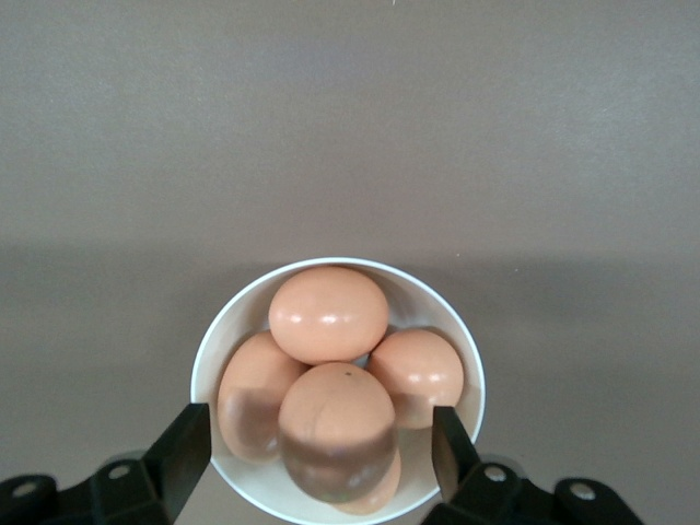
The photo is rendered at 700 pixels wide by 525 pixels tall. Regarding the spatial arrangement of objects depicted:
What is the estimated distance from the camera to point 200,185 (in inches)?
7.77

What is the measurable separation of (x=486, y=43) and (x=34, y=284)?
0.242m

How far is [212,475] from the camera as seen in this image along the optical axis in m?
0.222

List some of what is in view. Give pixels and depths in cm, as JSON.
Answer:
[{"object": "topmost smooth orange-brown egg", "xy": [336, 429], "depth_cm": 14.3}, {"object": "round white bowl", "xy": [244, 317], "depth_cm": 18.2}]

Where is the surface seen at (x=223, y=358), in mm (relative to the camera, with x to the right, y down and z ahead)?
(-56, 41, 182)

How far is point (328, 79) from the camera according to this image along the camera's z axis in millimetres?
190

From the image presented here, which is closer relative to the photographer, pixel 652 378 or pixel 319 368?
pixel 319 368

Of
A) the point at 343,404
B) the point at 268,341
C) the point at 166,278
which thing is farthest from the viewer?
the point at 166,278

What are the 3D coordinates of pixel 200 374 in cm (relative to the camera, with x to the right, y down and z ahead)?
(-6.1, 4.4, 17.0)

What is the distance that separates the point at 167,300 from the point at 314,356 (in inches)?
3.47

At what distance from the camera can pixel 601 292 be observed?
20.9cm

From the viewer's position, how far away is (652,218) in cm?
20.3

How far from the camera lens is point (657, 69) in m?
0.192

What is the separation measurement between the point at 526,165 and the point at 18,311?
25.6cm

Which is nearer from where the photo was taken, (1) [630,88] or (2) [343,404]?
(2) [343,404]

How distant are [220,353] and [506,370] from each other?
140mm

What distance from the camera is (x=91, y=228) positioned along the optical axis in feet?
0.656

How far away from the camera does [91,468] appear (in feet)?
0.725
